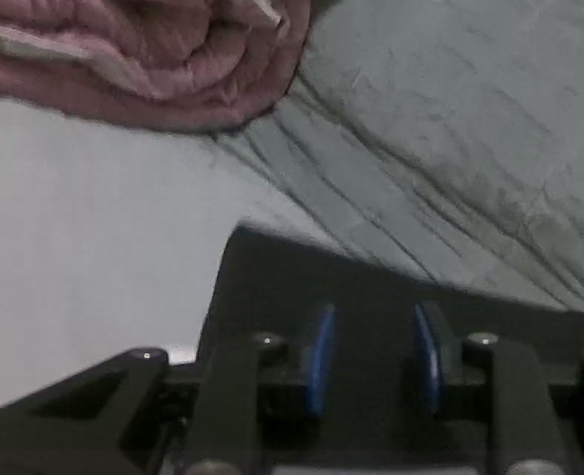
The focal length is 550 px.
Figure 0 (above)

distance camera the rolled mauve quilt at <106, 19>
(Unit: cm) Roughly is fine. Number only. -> 54
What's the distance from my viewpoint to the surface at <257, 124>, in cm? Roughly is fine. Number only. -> 75
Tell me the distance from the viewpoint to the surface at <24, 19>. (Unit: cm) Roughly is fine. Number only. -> 48
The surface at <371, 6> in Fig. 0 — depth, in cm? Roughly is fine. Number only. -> 70
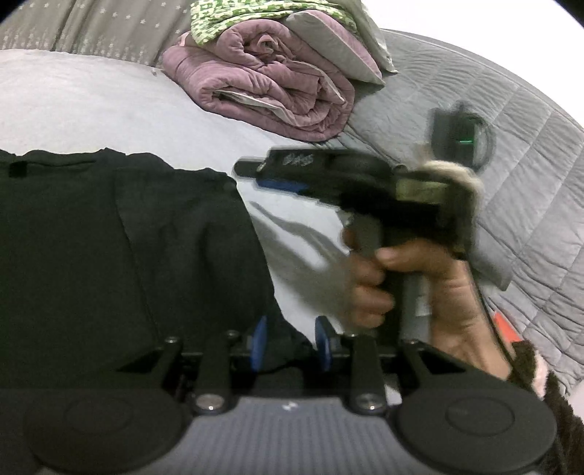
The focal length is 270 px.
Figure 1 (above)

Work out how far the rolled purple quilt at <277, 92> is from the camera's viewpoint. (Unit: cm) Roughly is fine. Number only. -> 64
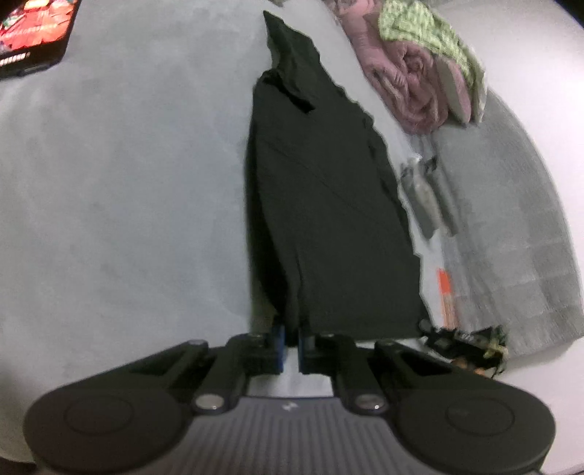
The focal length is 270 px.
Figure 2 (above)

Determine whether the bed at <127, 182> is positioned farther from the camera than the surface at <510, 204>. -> No
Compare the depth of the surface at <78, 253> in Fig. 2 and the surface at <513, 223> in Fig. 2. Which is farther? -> surface at <513, 223> in Fig. 2
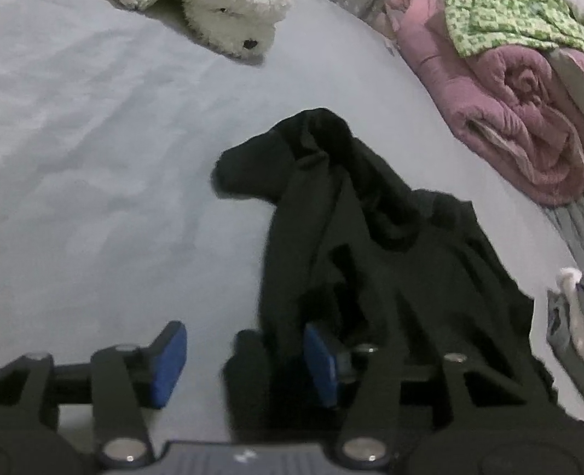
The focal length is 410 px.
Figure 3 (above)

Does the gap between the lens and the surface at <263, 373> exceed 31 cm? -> No
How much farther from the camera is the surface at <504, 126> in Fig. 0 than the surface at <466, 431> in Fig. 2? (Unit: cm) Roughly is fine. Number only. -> 51
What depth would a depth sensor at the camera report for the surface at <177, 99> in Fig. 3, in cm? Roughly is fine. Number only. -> 31
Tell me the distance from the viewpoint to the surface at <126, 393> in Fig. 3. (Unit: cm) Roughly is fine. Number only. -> 8
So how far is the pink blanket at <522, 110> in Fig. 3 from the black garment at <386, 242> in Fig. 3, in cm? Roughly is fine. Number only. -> 77
